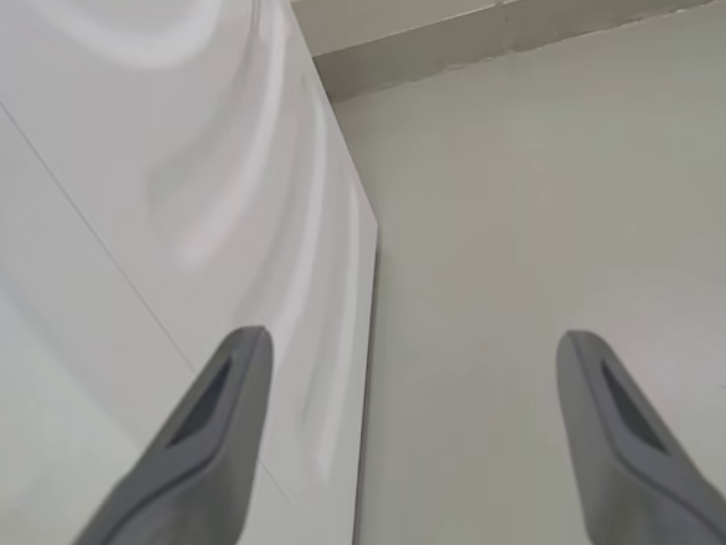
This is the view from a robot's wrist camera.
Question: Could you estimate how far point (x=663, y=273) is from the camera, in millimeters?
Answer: 574 millimeters

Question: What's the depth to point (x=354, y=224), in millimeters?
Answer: 646 millimeters

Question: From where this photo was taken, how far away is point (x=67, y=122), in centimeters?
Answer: 28.2 centimeters

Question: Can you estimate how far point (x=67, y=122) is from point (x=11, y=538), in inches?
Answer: 7.9 inches

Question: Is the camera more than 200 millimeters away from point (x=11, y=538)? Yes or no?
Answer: yes

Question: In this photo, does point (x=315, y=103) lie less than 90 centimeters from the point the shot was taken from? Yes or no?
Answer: yes

